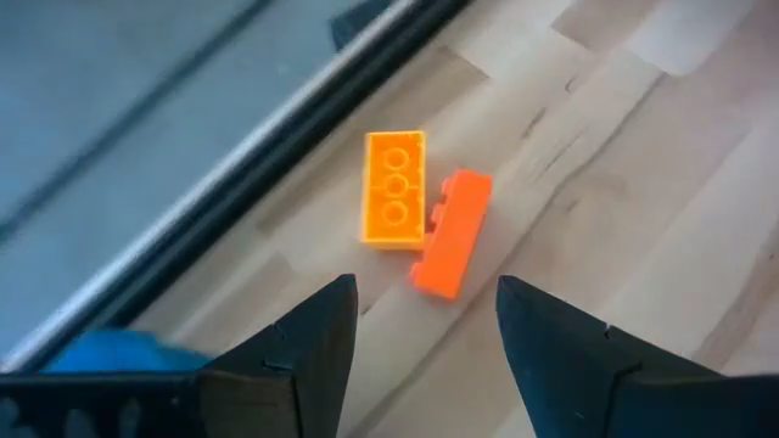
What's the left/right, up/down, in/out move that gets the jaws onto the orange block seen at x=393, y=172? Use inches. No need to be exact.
Left: 0 in, then up: 0 in, then forward: 5 in
